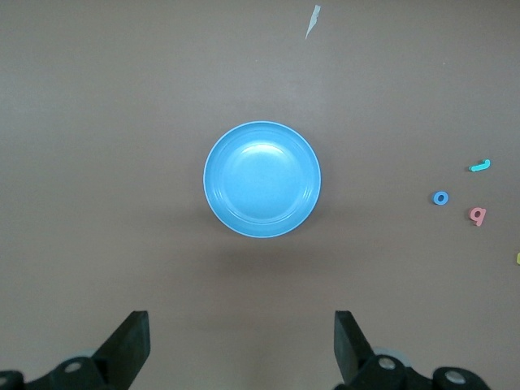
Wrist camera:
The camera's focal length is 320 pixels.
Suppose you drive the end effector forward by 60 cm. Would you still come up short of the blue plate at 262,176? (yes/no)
No
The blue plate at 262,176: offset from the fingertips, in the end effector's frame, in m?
right by 0.010, up by 0.066 and forward by 0.390
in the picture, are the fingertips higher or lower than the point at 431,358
Higher
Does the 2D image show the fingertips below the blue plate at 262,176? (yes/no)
Yes
